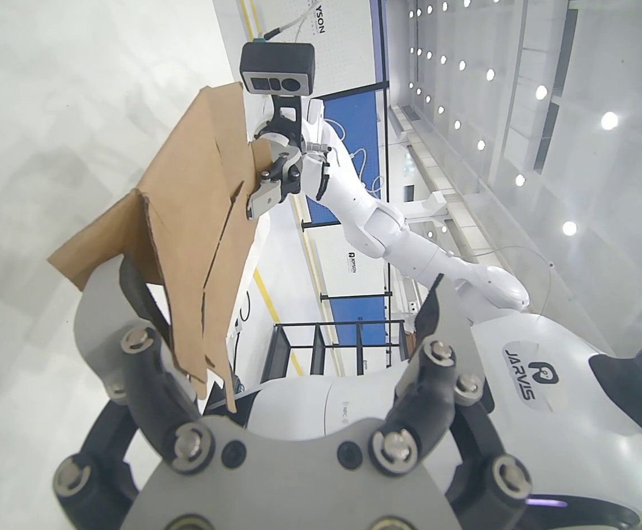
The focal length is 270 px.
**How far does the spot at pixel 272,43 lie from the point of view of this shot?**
Approximately 0.230 metres

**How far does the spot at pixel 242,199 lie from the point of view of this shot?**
Approximately 0.221 metres

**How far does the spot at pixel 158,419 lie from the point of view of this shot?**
Approximately 0.062 metres

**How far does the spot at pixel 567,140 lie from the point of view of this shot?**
Approximately 3.716 metres

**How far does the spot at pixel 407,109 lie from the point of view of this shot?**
Approximately 6.831 metres

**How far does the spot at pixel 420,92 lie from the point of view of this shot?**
Approximately 6.525 metres

